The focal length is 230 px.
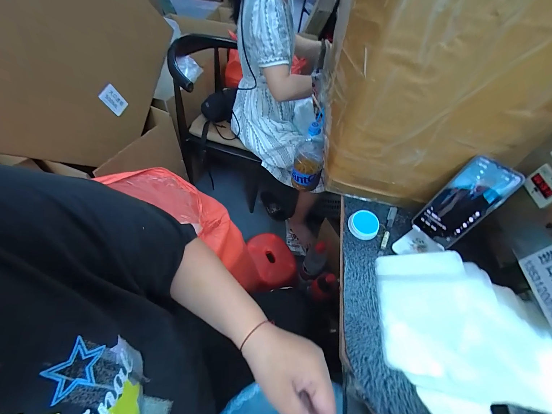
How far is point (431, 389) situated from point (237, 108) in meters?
1.035

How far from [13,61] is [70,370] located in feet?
3.504

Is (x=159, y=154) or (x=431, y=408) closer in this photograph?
(x=431, y=408)

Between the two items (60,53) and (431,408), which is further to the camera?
(60,53)

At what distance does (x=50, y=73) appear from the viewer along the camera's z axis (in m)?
0.779

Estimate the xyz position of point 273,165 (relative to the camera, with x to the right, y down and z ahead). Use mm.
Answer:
(-12, -178, 1015)

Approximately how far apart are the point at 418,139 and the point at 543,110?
156mm

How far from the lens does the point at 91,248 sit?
21.9cm

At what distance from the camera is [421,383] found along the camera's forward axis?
0.340 m

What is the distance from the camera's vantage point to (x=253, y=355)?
0.285 meters

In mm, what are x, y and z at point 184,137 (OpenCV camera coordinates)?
(-425, -320, 1079)

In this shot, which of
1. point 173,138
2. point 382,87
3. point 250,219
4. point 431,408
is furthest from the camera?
point 250,219

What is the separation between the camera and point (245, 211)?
1.333 meters

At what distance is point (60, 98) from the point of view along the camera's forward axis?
83.0 cm

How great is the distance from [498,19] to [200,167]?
1144mm

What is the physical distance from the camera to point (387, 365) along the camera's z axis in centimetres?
35.5

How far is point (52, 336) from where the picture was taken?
192 millimetres

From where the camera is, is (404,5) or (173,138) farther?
(173,138)

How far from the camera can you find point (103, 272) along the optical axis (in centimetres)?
23.1

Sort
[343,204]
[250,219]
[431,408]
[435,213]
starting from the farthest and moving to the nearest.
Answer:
[250,219] > [343,204] > [435,213] > [431,408]

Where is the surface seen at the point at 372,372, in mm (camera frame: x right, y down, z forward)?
(145, 246, 348)

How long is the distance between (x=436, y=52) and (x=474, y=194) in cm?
24.1

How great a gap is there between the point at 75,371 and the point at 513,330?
54.6 centimetres
